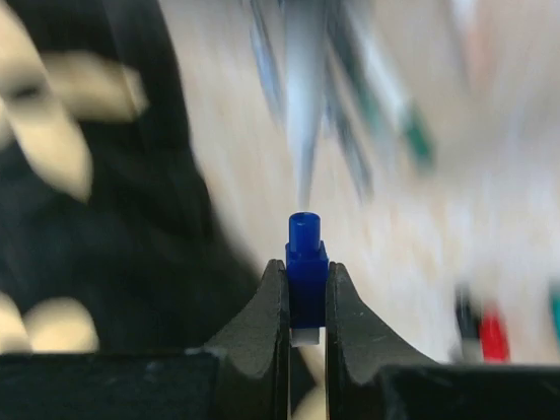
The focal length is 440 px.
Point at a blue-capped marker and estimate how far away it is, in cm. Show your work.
Location: (306, 259)
Endpoints: (304, 212), (311, 343)
Apparent size = √((311 - 304)² + (343 - 212)²) = 131 px
Physical size ≈ 3.9 cm
Distance from the camera = focal length · physical size / apparent size = 440 · 3.9 / 131 = 13.1 cm
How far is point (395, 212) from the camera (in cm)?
28.0
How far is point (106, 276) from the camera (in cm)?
33.1
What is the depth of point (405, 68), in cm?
24.3
